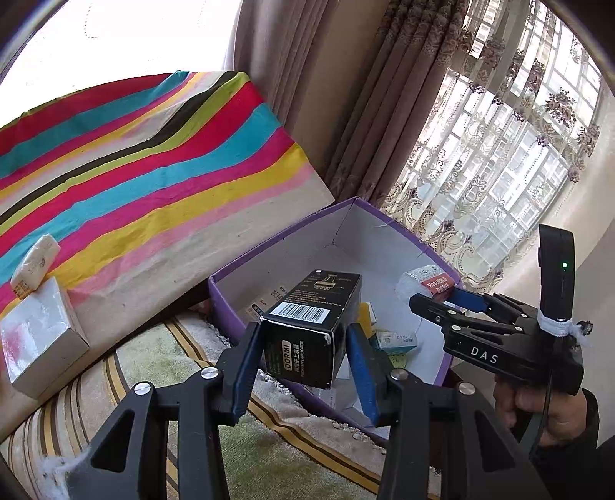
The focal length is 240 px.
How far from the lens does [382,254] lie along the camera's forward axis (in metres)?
0.42

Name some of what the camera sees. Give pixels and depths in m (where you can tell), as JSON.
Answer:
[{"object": "white box", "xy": [39, 338]}, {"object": "striped cloth", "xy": [135, 161], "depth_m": 0.311}, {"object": "striped green rug", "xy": [173, 365], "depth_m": 0.133}, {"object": "pale packet", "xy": [35, 265]}, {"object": "open purple box", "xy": [285, 238], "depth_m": 0.290}, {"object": "black DORMI box", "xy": [311, 307], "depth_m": 0.119}]

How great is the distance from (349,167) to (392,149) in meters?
0.21

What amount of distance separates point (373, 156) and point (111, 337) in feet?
3.24

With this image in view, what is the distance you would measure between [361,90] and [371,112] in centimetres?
12.8

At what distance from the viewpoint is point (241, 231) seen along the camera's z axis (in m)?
0.27

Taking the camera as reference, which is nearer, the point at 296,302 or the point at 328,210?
the point at 296,302

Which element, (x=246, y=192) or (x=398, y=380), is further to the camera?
(x=246, y=192)

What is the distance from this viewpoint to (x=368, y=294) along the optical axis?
414 mm

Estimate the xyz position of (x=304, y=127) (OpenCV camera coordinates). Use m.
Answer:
(0.003, -0.502, 0.752)

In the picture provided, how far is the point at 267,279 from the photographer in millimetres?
324

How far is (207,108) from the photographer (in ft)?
1.24

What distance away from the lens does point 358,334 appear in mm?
107

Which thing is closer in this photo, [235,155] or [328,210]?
[328,210]

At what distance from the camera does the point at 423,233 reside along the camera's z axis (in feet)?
3.35

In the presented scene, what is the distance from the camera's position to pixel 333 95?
724 millimetres

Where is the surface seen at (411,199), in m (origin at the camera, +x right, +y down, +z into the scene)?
(0.510, -0.317, 1.007)

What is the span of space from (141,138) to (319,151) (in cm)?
75.7
